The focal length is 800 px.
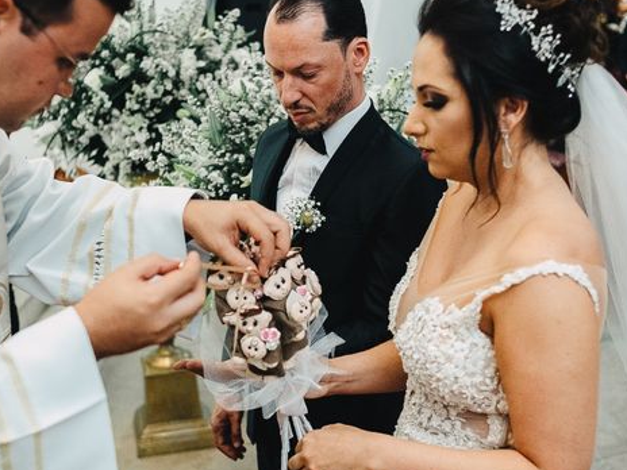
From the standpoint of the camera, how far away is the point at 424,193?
229 centimetres

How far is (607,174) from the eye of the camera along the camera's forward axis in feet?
6.17

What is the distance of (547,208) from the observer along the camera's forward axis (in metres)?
1.61

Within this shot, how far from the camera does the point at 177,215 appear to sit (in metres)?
1.85

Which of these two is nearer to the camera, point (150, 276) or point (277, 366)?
point (150, 276)

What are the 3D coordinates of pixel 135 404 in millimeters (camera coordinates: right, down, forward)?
(-1077, 1028, 4799)

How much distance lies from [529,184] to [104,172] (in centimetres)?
249

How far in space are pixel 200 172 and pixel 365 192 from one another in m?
0.82

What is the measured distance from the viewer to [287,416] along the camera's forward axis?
197 centimetres

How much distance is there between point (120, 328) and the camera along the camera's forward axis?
1.24m

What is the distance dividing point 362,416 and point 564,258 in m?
1.04

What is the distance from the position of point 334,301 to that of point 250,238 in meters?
0.57

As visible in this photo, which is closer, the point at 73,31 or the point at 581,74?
the point at 73,31

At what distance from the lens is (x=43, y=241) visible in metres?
1.87

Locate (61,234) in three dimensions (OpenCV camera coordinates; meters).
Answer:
(-0.59, 0.00, 1.86)

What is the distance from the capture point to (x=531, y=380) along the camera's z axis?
144cm

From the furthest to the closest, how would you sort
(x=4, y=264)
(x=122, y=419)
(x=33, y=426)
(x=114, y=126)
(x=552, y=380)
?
(x=122, y=419) → (x=114, y=126) → (x=4, y=264) → (x=552, y=380) → (x=33, y=426)

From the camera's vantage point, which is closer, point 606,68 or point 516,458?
point 516,458

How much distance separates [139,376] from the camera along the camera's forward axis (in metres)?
5.24

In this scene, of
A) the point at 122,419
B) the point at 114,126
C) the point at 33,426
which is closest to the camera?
the point at 33,426

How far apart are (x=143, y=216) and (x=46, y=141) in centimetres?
220

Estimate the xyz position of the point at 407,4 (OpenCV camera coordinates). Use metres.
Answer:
(1.24, -3.05, 10.56)

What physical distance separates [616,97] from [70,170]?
288 cm
